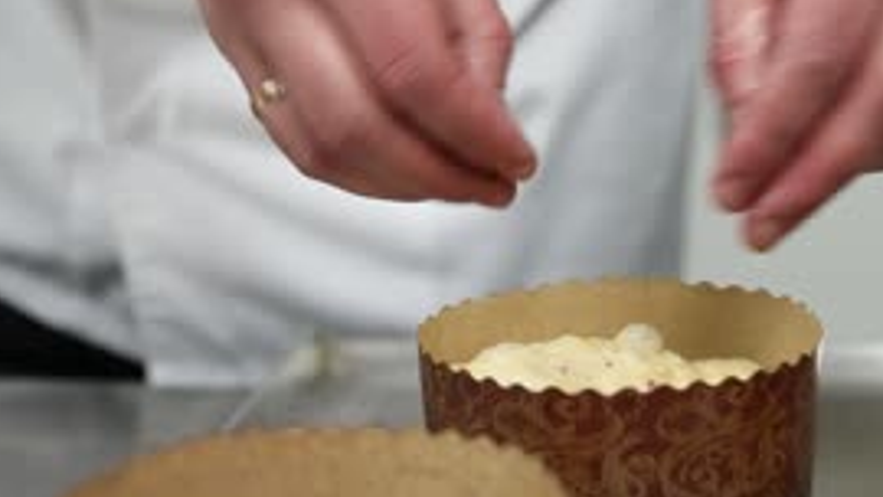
In camera coordinates, the yellow dough at (603, 364) has a depth of 821mm.
Of the two, the surface at (596, 57) and the surface at (825, 67), the one nearest the camera is the surface at (825, 67).
From the viewpoint of this photo, the surface at (537, 403) is 760mm away.
The z-distance from the camera to the brown patterned paper mold at (655, 465) is 762mm.
The distance from the camera to the surface at (593, 446) comes out to 760mm.
